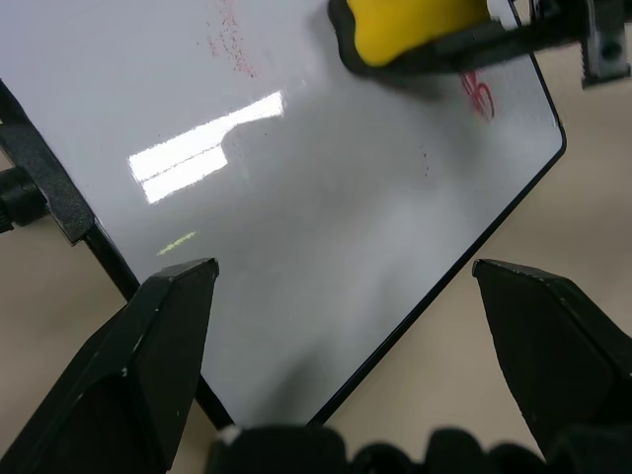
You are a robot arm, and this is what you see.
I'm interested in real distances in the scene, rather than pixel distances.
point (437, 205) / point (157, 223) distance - 12 cm.
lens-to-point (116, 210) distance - 11 cm.
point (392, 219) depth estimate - 17 cm.
